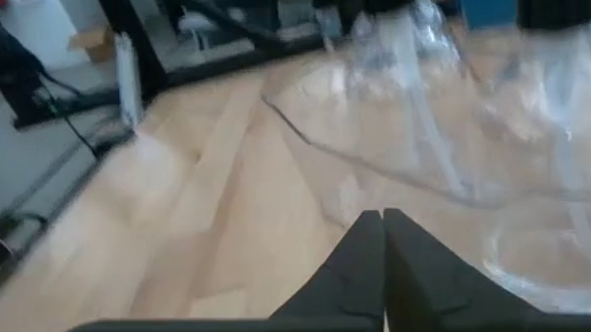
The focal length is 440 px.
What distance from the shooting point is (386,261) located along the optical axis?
3.07 inches

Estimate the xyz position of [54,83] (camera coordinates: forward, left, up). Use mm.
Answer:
(828, 434, 150)

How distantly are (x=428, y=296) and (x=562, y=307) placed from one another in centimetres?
20.5

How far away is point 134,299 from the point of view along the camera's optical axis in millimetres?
343

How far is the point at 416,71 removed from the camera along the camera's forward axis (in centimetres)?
22.9

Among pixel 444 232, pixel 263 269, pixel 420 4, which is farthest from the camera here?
pixel 263 269

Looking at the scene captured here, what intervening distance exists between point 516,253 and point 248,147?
315mm

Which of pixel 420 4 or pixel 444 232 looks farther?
pixel 444 232

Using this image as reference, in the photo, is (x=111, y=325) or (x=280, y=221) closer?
(x=111, y=325)

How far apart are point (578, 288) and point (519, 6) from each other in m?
0.164

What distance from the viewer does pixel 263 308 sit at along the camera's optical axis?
0.293 m

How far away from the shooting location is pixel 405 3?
21.8 centimetres

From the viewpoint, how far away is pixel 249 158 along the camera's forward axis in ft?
1.558

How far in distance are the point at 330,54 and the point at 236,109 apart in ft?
0.610

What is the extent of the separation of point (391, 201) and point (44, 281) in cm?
30.7

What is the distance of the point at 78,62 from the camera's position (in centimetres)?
554.9

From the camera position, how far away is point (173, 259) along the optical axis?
368mm

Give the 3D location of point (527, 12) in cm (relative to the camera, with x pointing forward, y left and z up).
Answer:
(15.2, -8.7, 5.8)

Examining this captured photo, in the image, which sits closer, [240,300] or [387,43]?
[387,43]

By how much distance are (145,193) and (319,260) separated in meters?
0.246

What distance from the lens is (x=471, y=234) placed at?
0.918 ft

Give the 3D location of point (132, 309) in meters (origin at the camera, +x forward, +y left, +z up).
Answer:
(0.333, 0.118, -0.105)

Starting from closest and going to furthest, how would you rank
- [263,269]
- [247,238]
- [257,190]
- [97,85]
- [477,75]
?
[263,269] < [247,238] < [257,190] < [477,75] < [97,85]
